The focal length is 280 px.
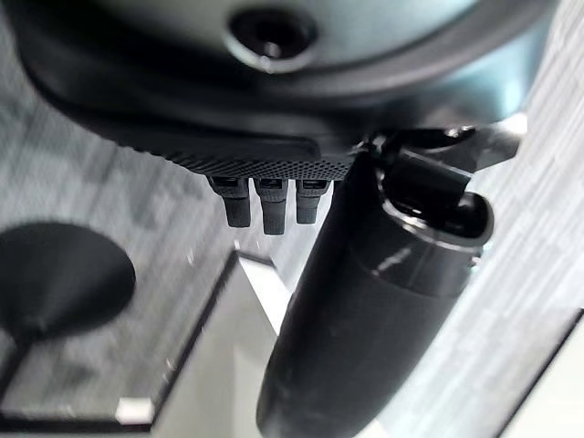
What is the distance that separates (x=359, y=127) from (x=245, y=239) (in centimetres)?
68.7

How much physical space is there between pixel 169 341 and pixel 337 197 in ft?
2.698

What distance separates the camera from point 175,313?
0.718m

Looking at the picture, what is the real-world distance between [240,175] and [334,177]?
34mm

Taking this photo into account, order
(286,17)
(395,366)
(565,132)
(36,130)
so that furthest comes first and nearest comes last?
(565,132) > (36,130) > (395,366) > (286,17)

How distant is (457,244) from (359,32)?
44mm

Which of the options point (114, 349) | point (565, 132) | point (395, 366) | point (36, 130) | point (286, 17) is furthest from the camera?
point (565, 132)

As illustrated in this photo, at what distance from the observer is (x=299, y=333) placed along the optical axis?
81 mm

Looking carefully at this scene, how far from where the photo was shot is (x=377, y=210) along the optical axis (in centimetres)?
6.1

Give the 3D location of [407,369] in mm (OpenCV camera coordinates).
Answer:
(27, 36, 72)

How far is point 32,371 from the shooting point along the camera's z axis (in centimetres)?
62.5

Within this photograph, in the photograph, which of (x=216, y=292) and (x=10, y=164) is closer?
(x=10, y=164)

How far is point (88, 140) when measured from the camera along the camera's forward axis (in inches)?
20.32

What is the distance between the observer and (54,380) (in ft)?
2.145

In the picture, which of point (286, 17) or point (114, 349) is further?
point (114, 349)

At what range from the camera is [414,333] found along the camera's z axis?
0.065 m

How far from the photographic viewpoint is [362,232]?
64mm

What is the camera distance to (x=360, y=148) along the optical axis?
6.5 centimetres

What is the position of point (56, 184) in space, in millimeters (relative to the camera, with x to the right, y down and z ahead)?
(-472, -85, 524)

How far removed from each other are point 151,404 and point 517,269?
1.478 metres

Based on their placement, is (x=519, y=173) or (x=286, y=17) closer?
(x=286, y=17)

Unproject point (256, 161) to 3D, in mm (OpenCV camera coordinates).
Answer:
(-14, -20, 80)
